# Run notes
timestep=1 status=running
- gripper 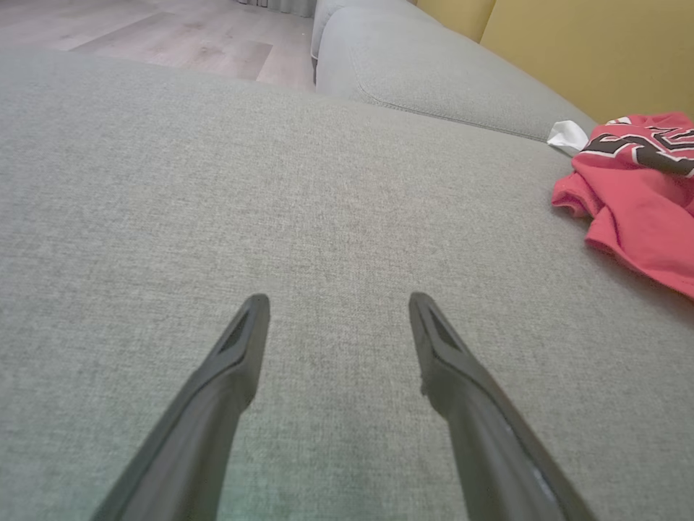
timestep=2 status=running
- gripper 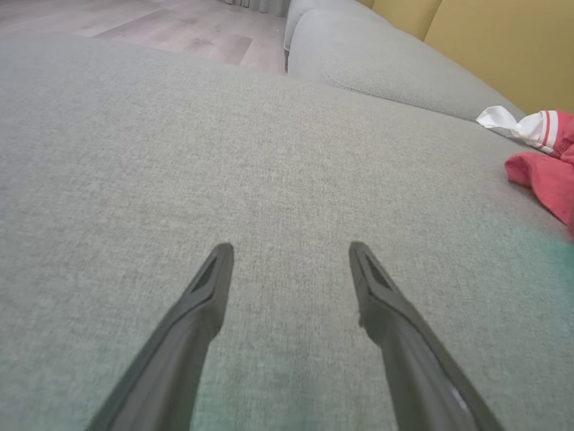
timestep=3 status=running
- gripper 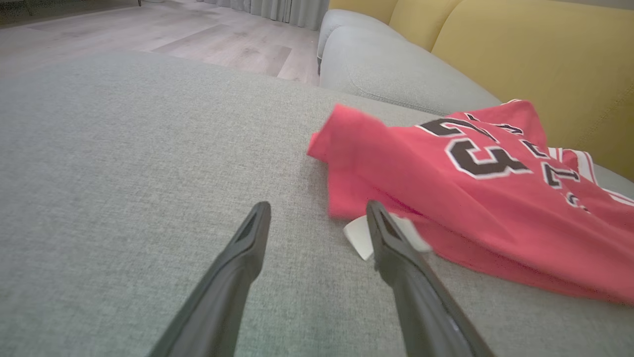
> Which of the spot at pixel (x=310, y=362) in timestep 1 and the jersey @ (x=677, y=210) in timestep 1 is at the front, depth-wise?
the spot at pixel (x=310, y=362) in timestep 1
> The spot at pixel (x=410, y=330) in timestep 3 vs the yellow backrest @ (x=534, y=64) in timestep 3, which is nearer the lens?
the spot at pixel (x=410, y=330) in timestep 3
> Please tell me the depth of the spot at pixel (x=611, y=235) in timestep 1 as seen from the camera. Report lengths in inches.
approx. 8.5 inches
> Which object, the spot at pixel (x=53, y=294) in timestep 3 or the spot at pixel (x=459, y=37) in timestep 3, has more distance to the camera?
the spot at pixel (x=459, y=37) in timestep 3
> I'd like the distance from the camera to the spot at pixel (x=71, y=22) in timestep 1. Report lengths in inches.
approx. 64.1 inches
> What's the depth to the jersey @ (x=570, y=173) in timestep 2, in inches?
approx. 9.4 inches
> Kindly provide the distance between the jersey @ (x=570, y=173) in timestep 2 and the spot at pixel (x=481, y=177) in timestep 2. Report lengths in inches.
approx. 3.0 inches
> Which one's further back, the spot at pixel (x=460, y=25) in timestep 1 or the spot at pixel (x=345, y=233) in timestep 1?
the spot at pixel (x=460, y=25) in timestep 1
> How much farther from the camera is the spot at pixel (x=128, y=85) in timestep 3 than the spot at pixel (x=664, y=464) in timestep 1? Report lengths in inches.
4.5 inches
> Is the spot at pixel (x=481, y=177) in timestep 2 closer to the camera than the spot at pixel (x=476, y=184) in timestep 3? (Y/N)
N
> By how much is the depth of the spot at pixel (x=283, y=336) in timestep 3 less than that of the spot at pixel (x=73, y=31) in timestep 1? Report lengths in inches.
56.1 inches
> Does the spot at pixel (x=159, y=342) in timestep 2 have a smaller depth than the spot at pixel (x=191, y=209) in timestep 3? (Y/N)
Y
